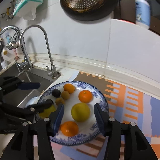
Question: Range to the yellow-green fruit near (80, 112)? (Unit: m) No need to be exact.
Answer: 0.16m.

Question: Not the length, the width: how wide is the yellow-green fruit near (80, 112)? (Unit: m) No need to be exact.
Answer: 0.05m.

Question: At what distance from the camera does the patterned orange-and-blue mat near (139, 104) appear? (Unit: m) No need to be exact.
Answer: 0.20m.

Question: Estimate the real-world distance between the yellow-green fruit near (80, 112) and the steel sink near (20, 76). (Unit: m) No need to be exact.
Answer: 0.49m.

